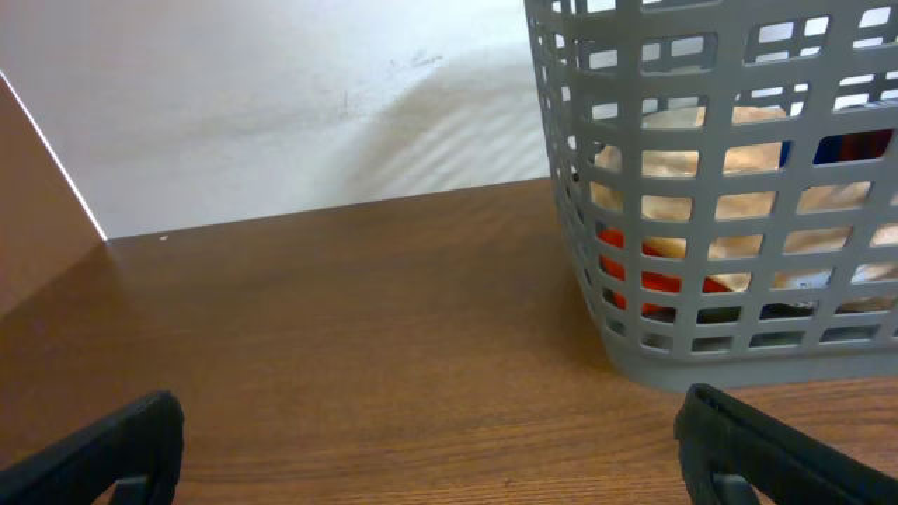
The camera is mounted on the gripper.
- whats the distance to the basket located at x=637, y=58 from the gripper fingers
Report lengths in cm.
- 15.8 centimeters
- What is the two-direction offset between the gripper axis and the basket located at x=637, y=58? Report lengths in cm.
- right by 7.5 centimeters and up by 6.3 centimeters
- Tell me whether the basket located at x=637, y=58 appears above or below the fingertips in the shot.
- above
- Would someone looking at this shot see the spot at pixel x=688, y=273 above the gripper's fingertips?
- yes
